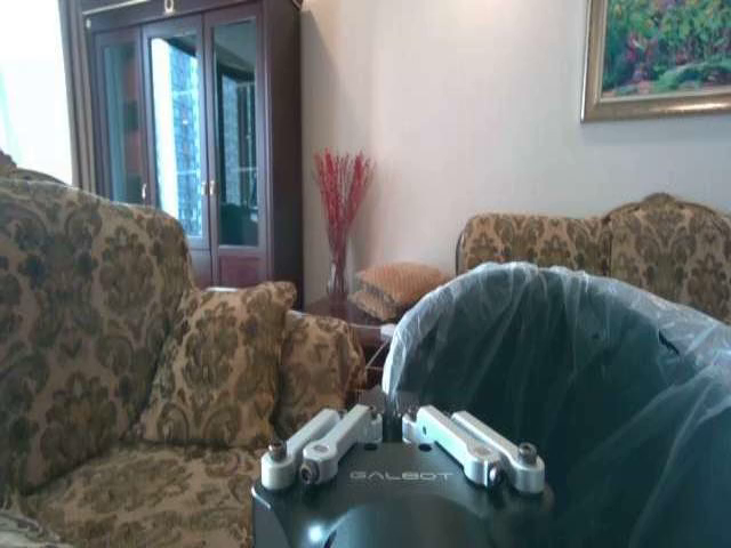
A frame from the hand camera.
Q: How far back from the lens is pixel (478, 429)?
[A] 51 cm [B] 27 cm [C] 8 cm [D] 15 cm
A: [D]
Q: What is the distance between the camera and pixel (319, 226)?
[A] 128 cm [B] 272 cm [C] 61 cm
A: [B]
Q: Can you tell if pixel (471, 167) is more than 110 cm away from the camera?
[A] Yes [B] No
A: [A]
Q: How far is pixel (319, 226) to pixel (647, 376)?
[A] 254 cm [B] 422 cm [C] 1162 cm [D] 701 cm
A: [A]
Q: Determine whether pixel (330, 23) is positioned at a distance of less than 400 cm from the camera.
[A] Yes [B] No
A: [A]
